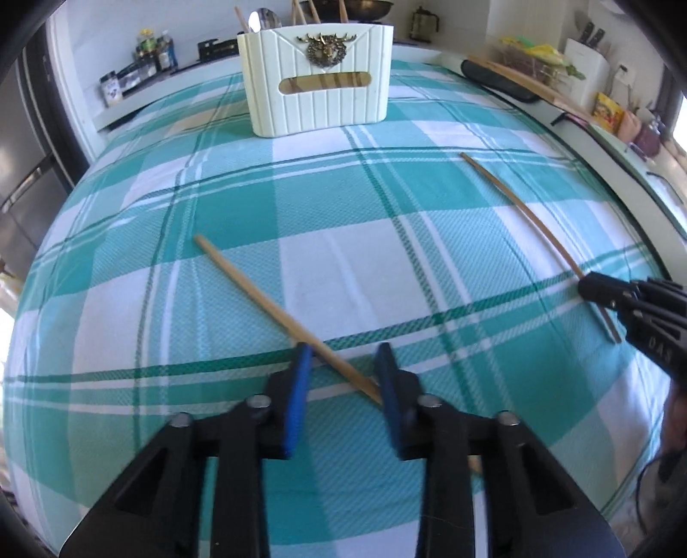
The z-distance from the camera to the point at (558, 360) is 11.9 cm.
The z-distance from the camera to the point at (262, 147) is 24.2 cm.
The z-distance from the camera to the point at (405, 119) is 28.2 cm.
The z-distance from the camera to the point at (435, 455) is 5.5 cm.
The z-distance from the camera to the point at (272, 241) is 16.9 cm.
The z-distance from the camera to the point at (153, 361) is 12.2 cm.
